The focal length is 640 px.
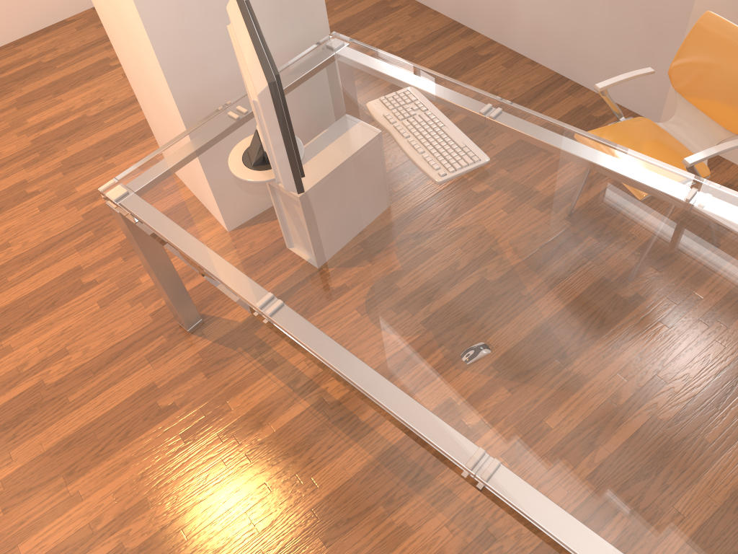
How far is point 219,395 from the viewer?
238cm

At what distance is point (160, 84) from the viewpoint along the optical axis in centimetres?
238

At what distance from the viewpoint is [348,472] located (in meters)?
2.13

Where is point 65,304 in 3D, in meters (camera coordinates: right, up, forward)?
(-1.31, -0.12, 2.75)

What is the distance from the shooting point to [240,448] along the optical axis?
223 cm

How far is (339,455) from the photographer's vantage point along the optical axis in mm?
2175

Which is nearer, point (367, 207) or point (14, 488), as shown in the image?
point (367, 207)

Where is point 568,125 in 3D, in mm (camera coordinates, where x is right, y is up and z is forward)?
(618, 467, 1977)

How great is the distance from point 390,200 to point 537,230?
0.42 meters

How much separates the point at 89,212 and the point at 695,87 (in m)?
2.68

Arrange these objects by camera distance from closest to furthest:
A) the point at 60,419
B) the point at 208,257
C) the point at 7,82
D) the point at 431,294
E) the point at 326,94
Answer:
the point at 431,294, the point at 208,257, the point at 326,94, the point at 60,419, the point at 7,82

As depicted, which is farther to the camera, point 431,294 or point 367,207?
point 367,207

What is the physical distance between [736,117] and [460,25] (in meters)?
2.05

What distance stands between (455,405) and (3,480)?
1757 millimetres

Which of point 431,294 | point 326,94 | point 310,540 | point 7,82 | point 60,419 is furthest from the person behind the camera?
point 7,82

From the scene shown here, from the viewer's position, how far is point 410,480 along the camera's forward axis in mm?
2091

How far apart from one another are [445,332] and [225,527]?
107cm

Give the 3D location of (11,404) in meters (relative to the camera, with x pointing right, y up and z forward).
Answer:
(-1.37, -0.49, 2.46)

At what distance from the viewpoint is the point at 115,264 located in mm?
2870

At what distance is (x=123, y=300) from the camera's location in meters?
2.73

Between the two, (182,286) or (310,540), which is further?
(182,286)

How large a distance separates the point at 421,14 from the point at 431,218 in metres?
2.59

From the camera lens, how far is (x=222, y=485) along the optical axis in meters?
2.15
